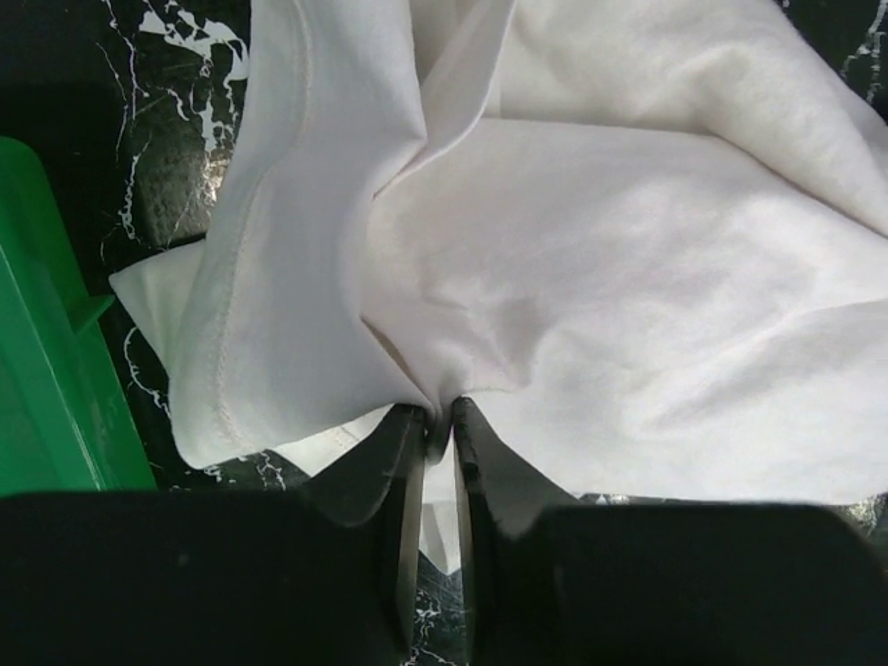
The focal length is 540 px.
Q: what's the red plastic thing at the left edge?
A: it's green, not red
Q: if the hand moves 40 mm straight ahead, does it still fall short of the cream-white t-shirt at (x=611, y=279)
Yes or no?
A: yes
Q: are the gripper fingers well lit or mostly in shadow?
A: mostly dark and in shadow
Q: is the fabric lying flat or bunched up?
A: it's bunched up and folded over itself.
